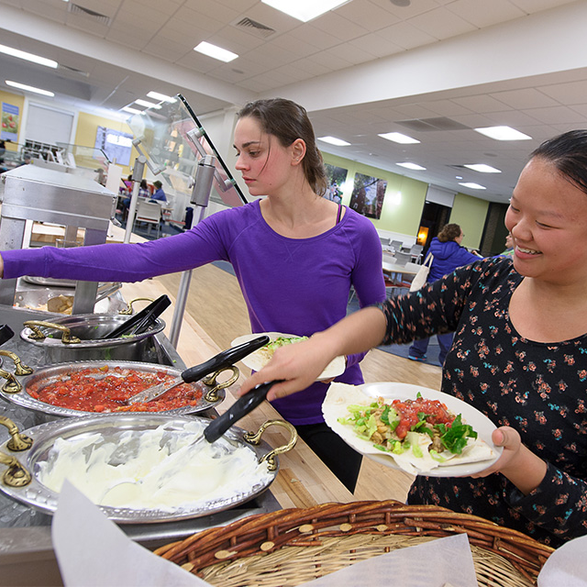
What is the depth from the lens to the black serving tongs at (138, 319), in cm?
137.0
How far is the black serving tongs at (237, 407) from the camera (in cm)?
79.2
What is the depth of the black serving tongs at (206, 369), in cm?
97.5
